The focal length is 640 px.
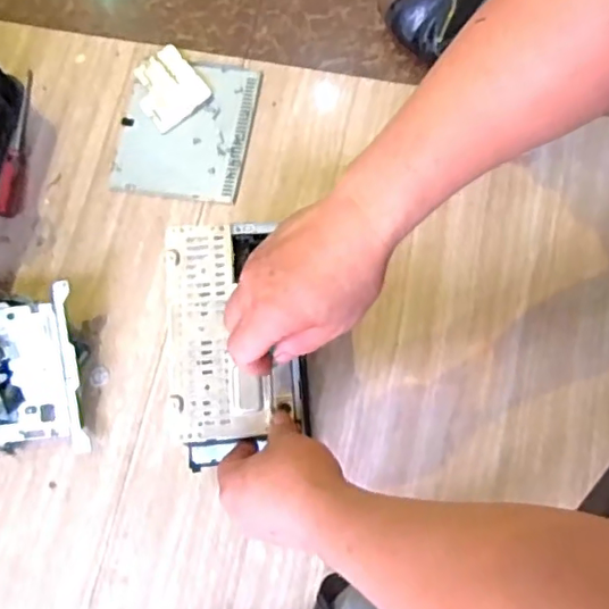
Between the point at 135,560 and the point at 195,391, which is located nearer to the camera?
the point at 195,391

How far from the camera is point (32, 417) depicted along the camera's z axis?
2.323 ft

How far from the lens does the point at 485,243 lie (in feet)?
2.364

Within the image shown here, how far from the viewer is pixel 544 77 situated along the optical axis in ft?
1.086

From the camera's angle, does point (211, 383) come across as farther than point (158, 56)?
No

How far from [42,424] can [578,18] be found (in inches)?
24.76

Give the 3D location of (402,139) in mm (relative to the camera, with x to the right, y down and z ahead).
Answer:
(57, -94, 362)

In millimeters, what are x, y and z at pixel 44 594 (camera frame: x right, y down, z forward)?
(-270, 307, 713)

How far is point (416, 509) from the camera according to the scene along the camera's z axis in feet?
1.070

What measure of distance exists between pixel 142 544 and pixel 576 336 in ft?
1.694

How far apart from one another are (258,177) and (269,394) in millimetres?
340

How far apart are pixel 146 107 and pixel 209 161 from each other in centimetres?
11.0

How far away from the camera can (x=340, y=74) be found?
799 mm

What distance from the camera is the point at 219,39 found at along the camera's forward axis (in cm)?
84.3

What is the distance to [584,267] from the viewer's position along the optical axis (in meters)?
0.696

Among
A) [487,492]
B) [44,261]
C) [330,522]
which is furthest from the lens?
[44,261]

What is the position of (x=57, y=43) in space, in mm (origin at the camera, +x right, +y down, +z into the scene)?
(-314, -337, 873)

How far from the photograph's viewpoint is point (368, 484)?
0.669 meters

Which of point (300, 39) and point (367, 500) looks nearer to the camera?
point (367, 500)

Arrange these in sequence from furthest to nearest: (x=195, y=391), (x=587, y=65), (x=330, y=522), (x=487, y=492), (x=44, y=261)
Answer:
(x=44, y=261)
(x=487, y=492)
(x=195, y=391)
(x=330, y=522)
(x=587, y=65)

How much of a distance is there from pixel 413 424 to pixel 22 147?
577 millimetres

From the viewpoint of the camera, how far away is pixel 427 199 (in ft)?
1.191

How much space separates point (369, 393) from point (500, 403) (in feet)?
0.462
